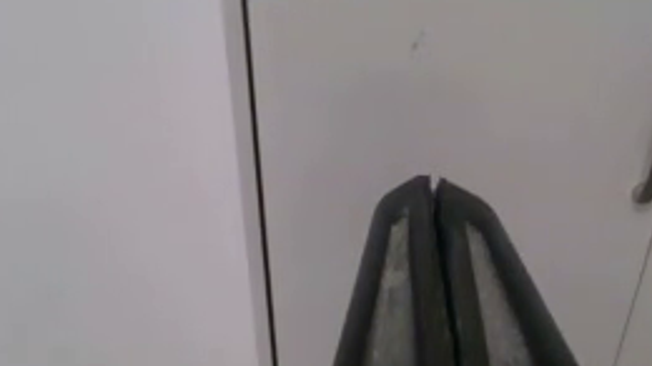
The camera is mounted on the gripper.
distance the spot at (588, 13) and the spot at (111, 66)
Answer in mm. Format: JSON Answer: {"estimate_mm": 414}
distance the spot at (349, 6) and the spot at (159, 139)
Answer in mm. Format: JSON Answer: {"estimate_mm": 378}
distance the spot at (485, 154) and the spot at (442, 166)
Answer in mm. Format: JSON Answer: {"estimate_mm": 24}
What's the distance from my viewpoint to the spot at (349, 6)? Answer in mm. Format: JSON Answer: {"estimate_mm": 383}
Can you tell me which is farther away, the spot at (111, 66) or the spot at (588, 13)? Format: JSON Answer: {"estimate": "spot at (111, 66)"}
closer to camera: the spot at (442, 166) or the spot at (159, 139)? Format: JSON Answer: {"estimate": "spot at (442, 166)"}
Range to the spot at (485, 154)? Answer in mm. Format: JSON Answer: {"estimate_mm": 441}
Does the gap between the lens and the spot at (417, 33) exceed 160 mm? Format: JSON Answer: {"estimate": true}
